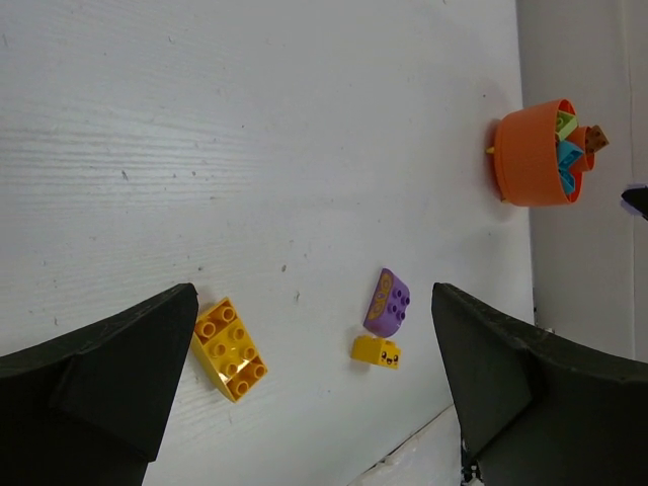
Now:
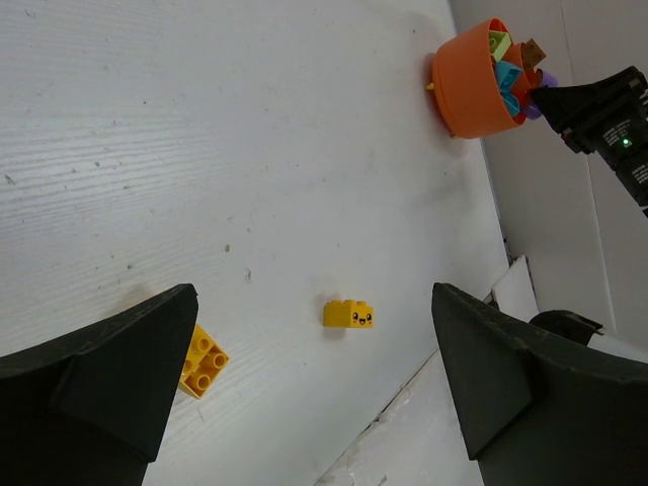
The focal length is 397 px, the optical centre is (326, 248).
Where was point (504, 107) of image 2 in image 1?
[560, 184]
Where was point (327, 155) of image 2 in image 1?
[386, 199]
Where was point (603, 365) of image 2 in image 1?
on the gripper
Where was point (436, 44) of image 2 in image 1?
[503, 112]
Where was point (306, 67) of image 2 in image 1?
[382, 115]
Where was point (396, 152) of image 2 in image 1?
[448, 206]
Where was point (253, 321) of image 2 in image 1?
[292, 340]
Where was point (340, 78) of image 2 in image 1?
[411, 130]
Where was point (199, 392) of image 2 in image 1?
[237, 396]
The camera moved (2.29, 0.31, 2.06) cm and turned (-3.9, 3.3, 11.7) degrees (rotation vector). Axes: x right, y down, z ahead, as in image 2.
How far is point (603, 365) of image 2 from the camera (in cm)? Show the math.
Match in image 1: it moves with the camera, so can't triangulate
Depth by eye ≈ 7.0 cm
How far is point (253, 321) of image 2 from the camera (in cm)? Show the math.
Match in image 1: (292, 340)
Lens distortion: small
With the camera's turn undone = (292, 340) rotated by (3.9, -3.3, -11.7) degrees = (286, 320)
Parallax in x = 286 - 253 = 33 px
Pixels from centre = 286 - 326 = -40 px
Depth = (focal length × move right - pixels from centre × move ahead) / parallax = (397 × 2.29 - (-40) × 2.06) / 33 = (909.13 - (-82.4)) / 33 = 991.53 / 33 = 30.0 cm
